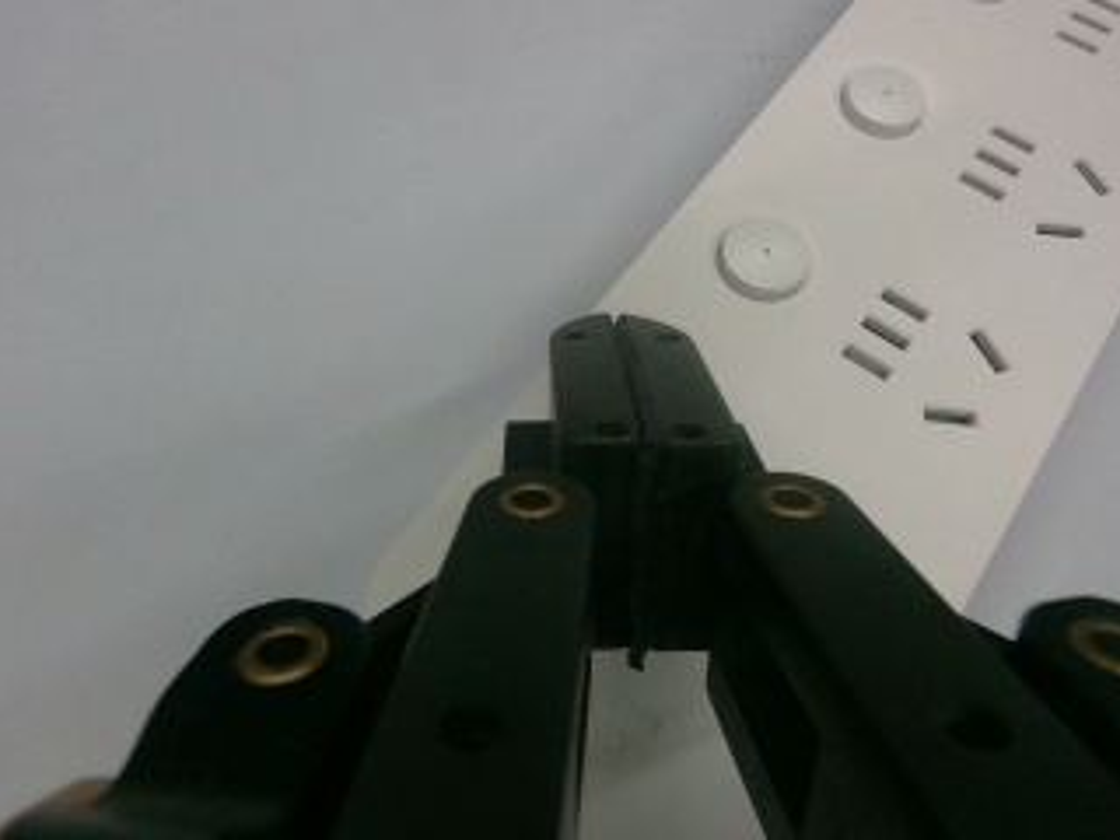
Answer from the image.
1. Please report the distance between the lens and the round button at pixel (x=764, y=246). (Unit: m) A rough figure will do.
0.13m.
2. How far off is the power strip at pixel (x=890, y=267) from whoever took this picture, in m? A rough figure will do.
0.13m or so.
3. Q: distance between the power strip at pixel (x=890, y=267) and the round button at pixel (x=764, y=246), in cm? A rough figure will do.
About 2cm, straight-line.
